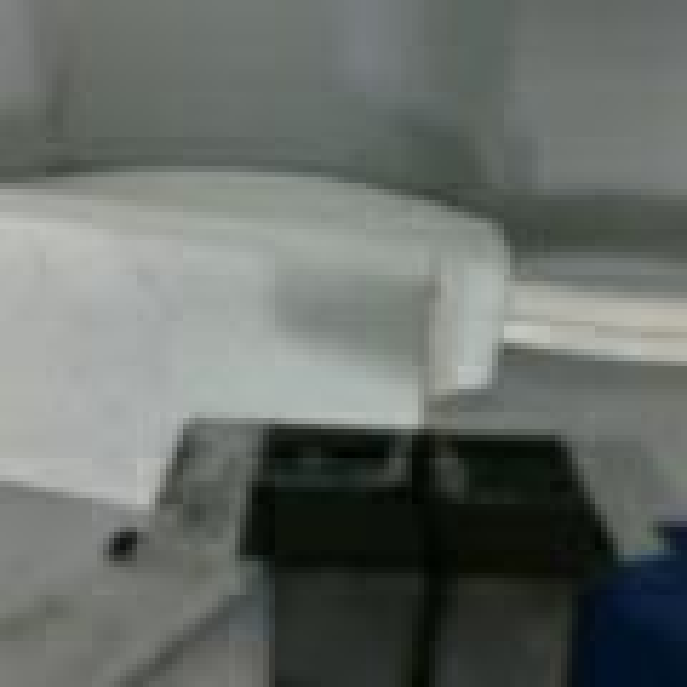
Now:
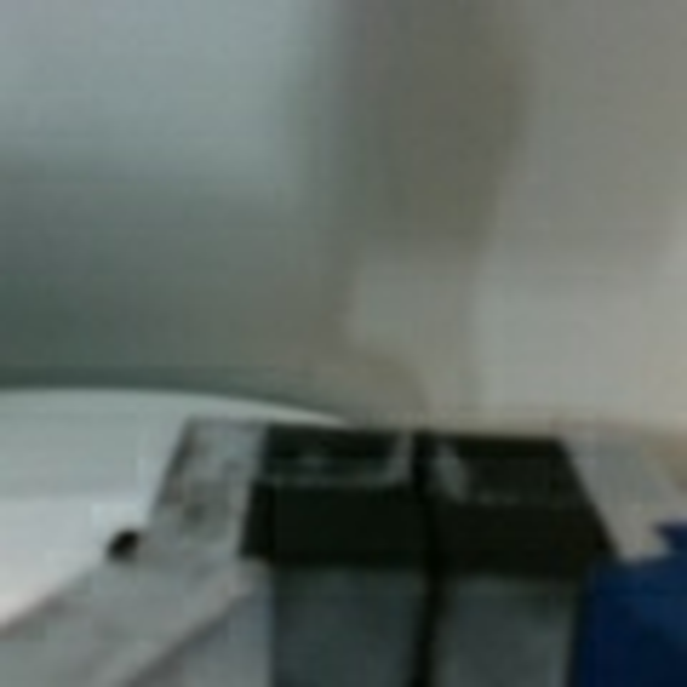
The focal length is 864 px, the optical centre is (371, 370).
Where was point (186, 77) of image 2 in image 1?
out of view
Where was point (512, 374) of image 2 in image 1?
[562, 152]
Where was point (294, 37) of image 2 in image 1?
out of view
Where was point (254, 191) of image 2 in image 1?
out of view
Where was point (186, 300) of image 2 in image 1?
[266, 83]
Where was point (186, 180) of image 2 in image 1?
out of view
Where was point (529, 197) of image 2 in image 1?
out of view
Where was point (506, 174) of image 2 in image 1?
out of view
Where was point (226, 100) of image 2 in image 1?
out of view
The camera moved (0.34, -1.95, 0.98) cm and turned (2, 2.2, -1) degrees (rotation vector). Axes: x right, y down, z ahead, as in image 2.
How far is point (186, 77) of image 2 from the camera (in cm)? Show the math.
Same point in image 1: out of view, so can't triangulate
Depth ≈ 6.8 cm
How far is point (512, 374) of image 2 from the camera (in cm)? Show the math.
Same point in image 1: (562, 152)
Lens distortion: small
Without the rotation = (562, 152) rotated by (-2, -2.2, 1) degrees = (530, 188)
Disparity in y = 188 - 374 = -186 px
Pixels from centre = 188 - 370 = -182 px
Depth = (focal length * move down - pixels from centre * move ahead) / disparity = (864 * (-1.95) - (-182) * 0.98) / (-186) = (-1684.8 - (-178.36)) / (-186) = -1506.44 / (-186) = 8.1 cm
